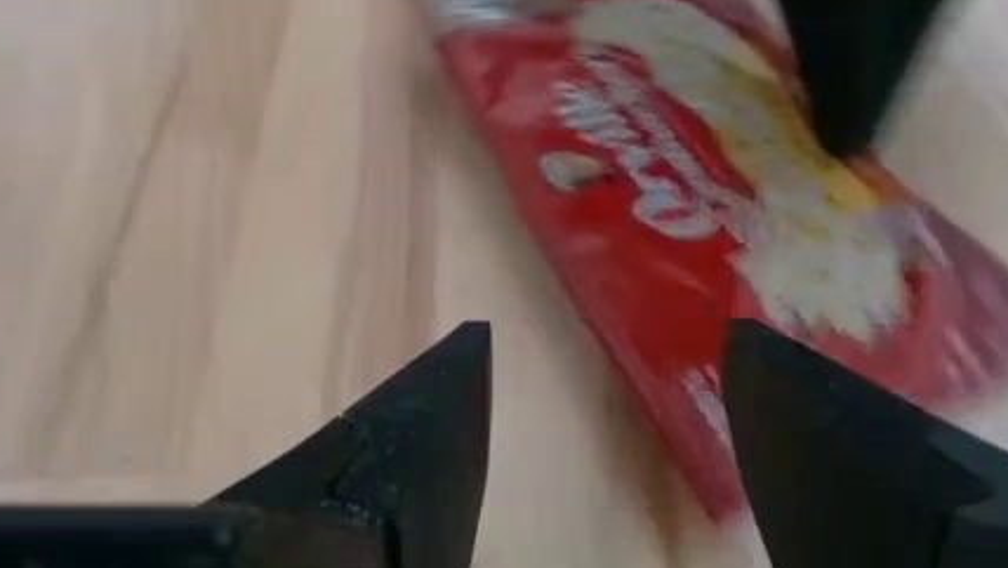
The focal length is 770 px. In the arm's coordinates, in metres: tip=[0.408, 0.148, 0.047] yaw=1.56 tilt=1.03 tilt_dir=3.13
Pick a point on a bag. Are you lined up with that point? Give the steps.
Bag: at (717, 192)
Spot straight below the gripper: (584, 481)
Gap right in the picture ≈ 0.032 m
Gap up in the picture ≈ 0.063 m
Picture right, in the arm's axes = (cos(yaw), sin(yaw)) = (cos(1.56), sin(1.56)) = (0.011, 1.000)
Picture up, in the arm's axes = (-sin(yaw), cos(yaw)) = (-1.000, 0.011)
Move = gap right × picture right + gap up × picture up = 0.032 × (0.011, 1.000) + 0.063 × (-1.000, 0.011) = (-0.063, 0.033) m
Goal = tip + move = (0.408, 0.148) + (-0.063, 0.033) = (0.345, 0.181) m
Distance to move = √((-0.063)² + 0.033²) = 0.071 m
Lined up (within 0.02 m)? 0.071 ≥ 0.02, so no
